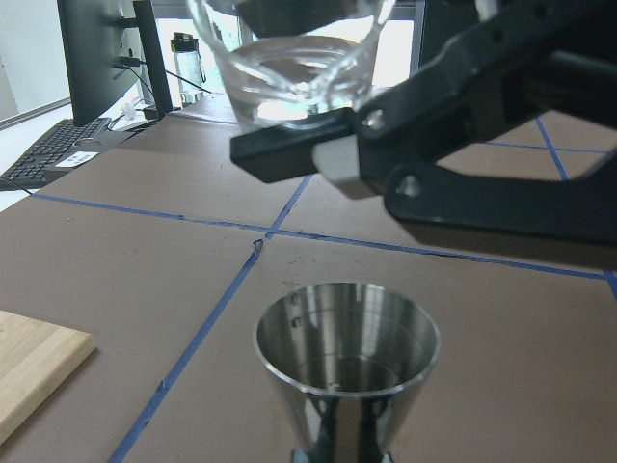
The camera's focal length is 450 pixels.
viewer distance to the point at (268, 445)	332 millimeters
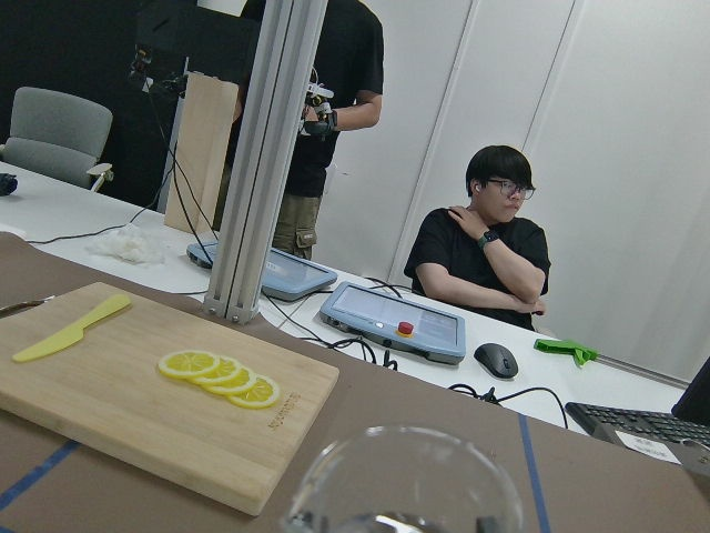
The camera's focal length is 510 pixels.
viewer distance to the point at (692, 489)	589 millimeters
